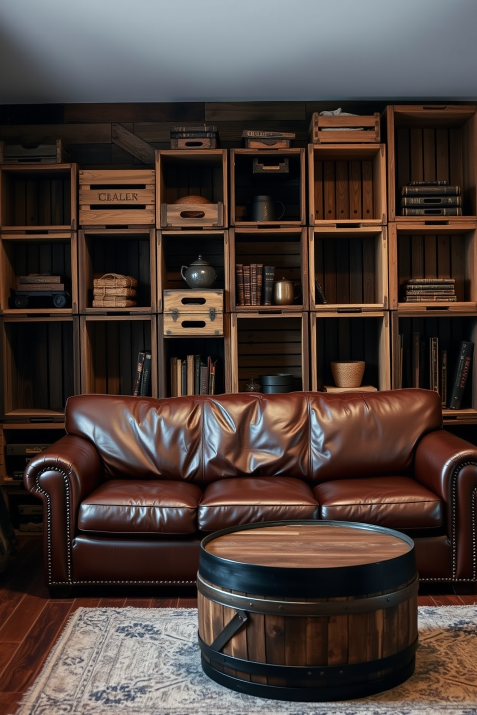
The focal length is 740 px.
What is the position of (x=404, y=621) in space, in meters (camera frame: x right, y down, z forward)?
(0.55, 0.87, 2.45)

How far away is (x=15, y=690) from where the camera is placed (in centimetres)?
253

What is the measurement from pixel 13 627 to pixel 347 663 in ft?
4.85

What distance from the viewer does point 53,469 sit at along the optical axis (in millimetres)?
3448

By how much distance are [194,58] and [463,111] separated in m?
1.67

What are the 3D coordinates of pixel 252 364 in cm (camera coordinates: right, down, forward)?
(9, 4, 491)

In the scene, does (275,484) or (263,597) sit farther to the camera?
(275,484)

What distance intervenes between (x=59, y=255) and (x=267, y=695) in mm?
3336

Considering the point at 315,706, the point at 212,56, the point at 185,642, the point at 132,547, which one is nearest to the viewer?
the point at 315,706

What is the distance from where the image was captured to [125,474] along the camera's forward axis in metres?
3.96

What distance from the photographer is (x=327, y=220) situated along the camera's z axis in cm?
452

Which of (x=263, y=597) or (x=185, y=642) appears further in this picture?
(x=185, y=642)

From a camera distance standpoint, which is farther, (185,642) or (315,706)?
(185,642)

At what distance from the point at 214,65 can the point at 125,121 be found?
2.97ft

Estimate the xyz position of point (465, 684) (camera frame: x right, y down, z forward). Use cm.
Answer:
(76, 110, 249)

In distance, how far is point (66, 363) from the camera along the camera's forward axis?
493 centimetres

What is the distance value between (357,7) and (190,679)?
9.76 ft

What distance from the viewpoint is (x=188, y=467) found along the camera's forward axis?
156 inches

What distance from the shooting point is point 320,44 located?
3907 millimetres

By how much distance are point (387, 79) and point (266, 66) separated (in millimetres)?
772

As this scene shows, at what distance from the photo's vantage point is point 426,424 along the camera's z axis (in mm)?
4002

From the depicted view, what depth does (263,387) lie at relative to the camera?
466 centimetres

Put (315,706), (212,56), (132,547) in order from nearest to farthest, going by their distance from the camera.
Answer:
(315,706), (132,547), (212,56)
